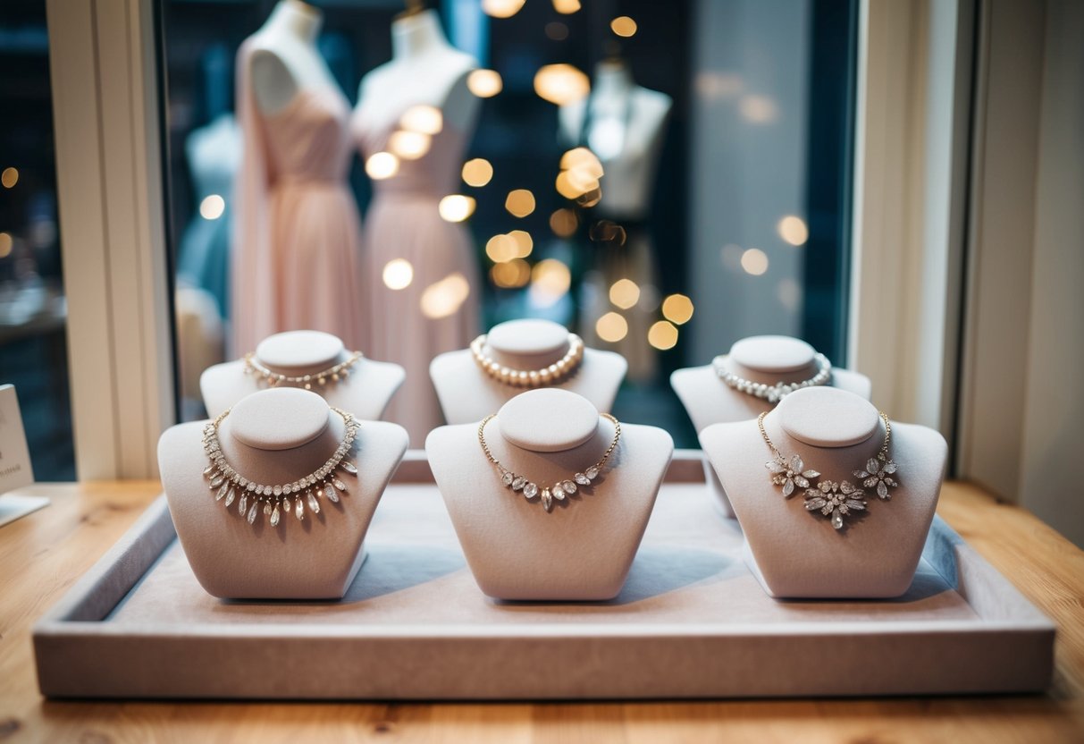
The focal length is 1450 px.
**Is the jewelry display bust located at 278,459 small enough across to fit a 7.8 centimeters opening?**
no

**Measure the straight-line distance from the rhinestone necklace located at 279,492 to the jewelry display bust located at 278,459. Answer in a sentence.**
Measured in 3D, the distance from the rhinestone necklace located at 279,492 to the jewelry display bust located at 278,459 is 2.4 centimeters.

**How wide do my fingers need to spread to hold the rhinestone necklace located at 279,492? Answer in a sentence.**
The physical width of the rhinestone necklace located at 279,492 comes out to 10.8 centimeters.

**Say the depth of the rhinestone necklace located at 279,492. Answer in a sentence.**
The range from the camera to the rhinestone necklace located at 279,492 is 104.8 centimeters.

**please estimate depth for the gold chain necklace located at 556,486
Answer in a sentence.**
The gold chain necklace located at 556,486 appears at a camera distance of 104.3 centimeters.

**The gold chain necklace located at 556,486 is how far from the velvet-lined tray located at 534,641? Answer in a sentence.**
The gold chain necklace located at 556,486 lies at a distance from the velvet-lined tray located at 534,641 of about 13.2 centimeters.

